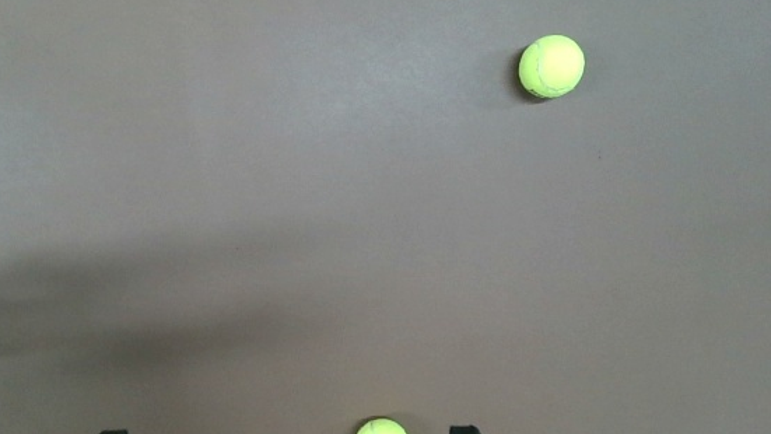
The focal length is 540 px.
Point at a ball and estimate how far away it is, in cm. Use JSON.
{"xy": [552, 65], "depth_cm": 56.7}
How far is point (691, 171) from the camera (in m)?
0.645
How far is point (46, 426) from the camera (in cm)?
69.0
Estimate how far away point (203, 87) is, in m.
0.619
